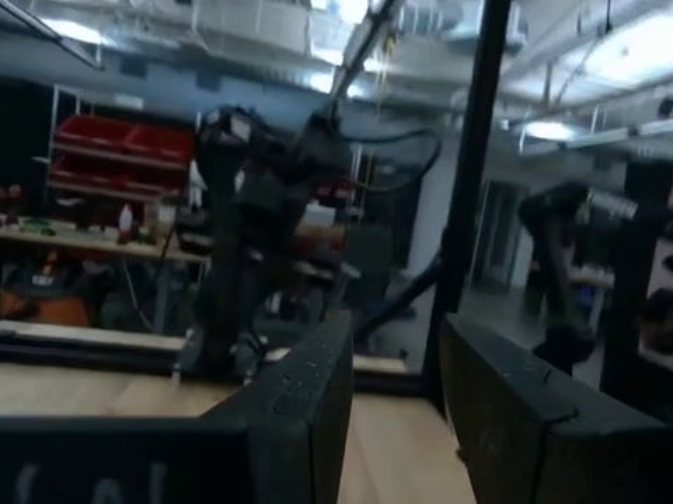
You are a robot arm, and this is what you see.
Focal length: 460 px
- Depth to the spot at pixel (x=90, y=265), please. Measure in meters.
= 2.864
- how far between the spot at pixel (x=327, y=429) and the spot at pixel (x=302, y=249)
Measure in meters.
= 0.427
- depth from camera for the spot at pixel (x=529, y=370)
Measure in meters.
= 0.071
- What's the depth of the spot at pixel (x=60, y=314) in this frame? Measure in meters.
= 2.473
